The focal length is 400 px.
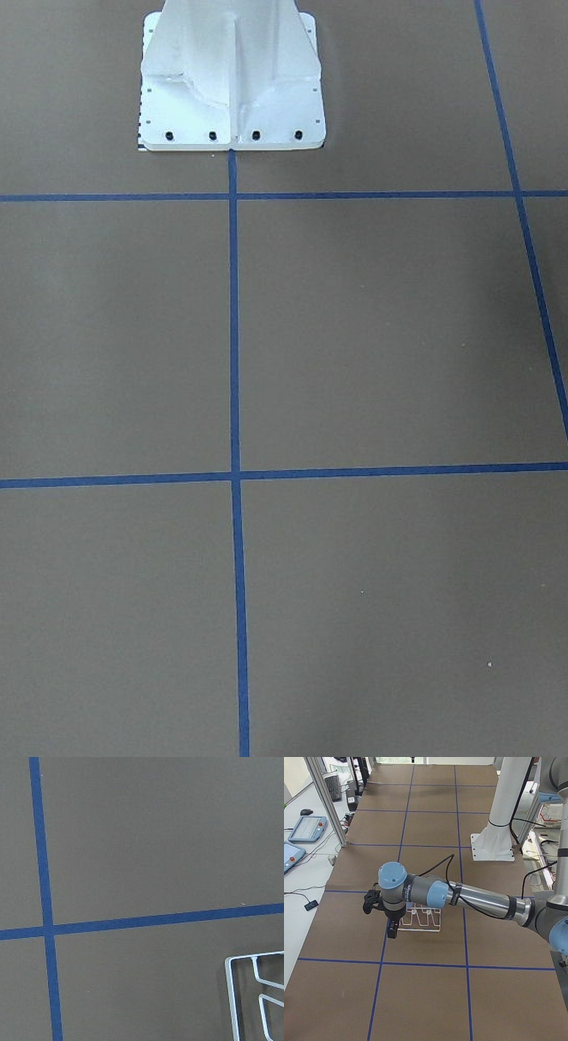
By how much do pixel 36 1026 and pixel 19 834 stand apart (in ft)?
0.637

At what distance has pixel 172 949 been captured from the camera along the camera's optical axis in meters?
0.402

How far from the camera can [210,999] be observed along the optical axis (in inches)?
15.68

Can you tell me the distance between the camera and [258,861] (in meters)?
0.419

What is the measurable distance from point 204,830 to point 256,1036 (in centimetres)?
21.3

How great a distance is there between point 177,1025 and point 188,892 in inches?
5.22

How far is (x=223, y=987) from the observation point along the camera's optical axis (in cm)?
40.1

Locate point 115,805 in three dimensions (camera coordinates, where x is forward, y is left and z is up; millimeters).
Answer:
(415, 28, 96)

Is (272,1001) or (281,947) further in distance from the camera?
(281,947)

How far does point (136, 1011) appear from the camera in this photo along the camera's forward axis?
15.44 inches

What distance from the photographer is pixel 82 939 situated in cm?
39.6

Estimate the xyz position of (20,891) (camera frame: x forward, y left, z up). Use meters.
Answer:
(0.397, 0.123, 0.008)

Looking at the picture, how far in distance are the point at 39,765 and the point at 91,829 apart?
8.7cm

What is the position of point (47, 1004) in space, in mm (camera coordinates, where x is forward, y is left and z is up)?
(387, 94, -105)

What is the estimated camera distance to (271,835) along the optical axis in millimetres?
423

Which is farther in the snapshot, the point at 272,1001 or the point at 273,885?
the point at 273,885

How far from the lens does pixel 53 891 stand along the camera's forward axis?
0.400 m

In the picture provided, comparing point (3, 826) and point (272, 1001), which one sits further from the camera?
point (3, 826)

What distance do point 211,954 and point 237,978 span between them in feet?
0.114

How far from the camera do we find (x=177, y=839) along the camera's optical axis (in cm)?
41.6

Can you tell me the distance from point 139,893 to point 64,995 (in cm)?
12.7
